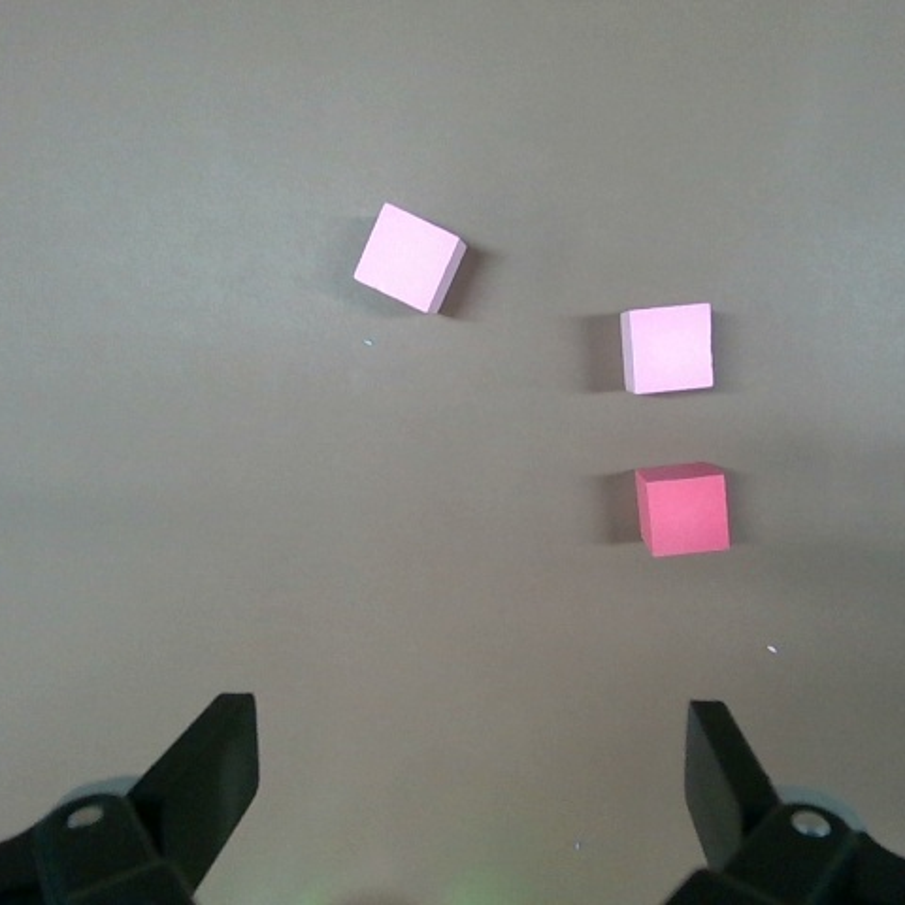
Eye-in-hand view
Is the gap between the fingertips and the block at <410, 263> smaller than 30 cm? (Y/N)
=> N
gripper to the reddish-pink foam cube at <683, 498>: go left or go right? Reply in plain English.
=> I'd say right.
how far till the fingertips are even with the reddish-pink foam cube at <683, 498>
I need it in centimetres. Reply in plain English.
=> Something like 39.8 cm.
